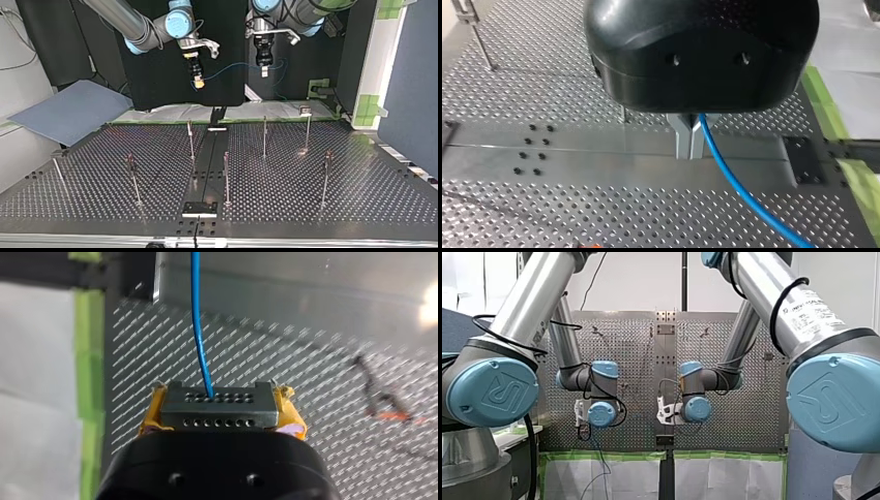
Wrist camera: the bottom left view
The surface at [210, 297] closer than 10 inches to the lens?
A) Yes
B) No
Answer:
B)
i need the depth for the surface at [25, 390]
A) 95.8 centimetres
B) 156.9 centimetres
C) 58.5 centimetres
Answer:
C)
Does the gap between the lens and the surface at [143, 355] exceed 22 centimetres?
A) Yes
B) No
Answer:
A)
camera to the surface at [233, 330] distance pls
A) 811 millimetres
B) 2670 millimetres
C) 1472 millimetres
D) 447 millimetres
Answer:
D)
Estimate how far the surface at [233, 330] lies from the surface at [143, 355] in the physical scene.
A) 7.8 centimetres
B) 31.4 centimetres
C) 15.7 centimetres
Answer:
C)
